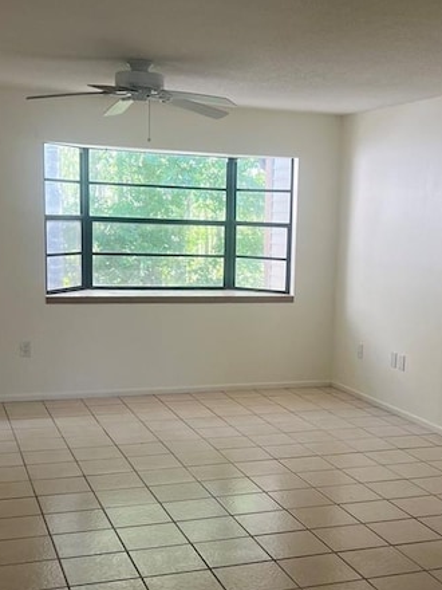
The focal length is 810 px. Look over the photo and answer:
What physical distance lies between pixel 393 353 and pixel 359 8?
323cm

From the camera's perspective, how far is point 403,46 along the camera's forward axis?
3.77m

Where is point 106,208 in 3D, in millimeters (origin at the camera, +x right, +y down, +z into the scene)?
(-904, -682, 6626)

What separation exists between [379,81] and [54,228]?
2805 millimetres

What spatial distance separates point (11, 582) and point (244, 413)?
2928 millimetres

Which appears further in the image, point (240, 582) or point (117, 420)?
point (117, 420)

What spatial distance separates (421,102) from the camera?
5.49 metres

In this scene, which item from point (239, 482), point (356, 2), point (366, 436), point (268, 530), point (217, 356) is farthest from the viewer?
point (217, 356)

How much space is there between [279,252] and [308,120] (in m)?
1.11

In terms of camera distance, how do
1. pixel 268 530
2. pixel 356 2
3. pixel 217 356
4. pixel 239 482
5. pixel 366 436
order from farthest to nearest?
pixel 217 356 > pixel 366 436 > pixel 239 482 > pixel 268 530 > pixel 356 2

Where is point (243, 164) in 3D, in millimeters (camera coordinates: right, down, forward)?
(194, -1092, 6897)

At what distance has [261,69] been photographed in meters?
4.52

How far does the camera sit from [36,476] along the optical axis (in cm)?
432

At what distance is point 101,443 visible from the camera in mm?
4965

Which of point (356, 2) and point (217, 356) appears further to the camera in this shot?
point (217, 356)

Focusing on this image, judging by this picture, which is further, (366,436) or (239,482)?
(366,436)

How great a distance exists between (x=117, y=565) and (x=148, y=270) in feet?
12.4

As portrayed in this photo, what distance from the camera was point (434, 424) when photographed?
17.6 feet

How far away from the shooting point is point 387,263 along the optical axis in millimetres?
5944

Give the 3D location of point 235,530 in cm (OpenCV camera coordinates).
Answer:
(6, 106, 359)

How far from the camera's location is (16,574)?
3.14m

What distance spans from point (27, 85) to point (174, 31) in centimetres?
222

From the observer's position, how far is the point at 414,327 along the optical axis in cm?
559
